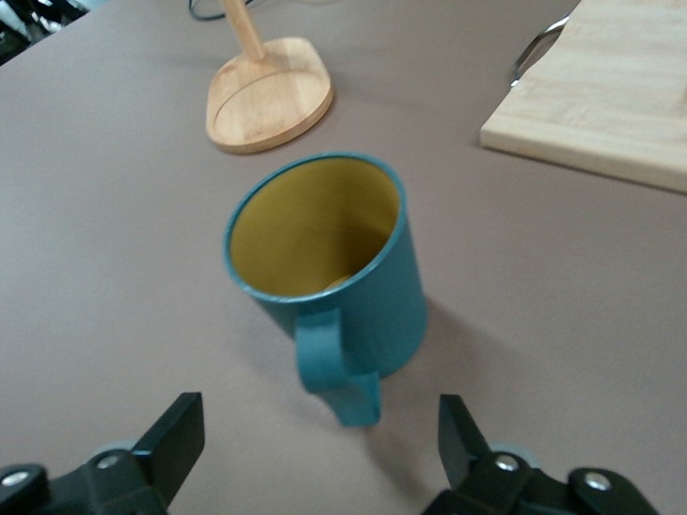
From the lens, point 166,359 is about 27.8 centimeters away.
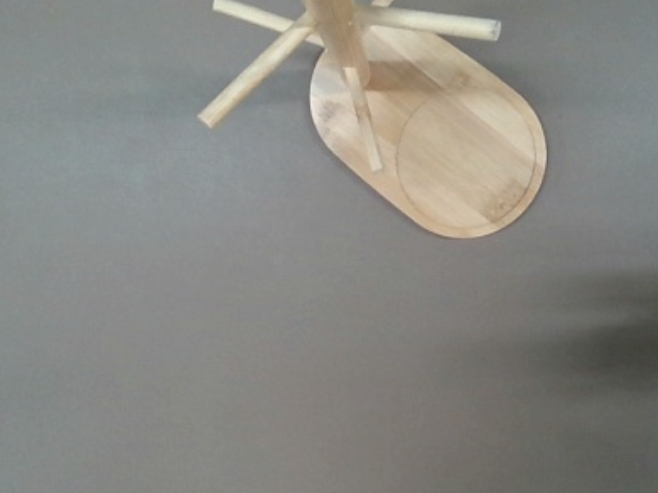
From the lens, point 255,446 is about 62.0 centimeters away.
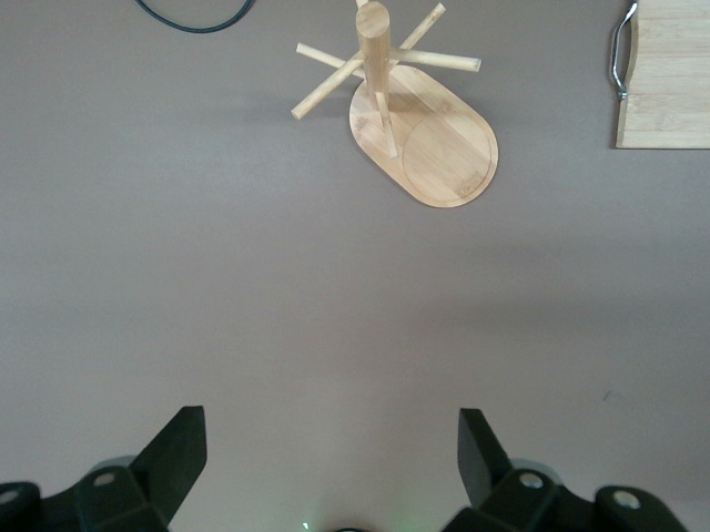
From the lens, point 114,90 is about 60.5 centimeters away.
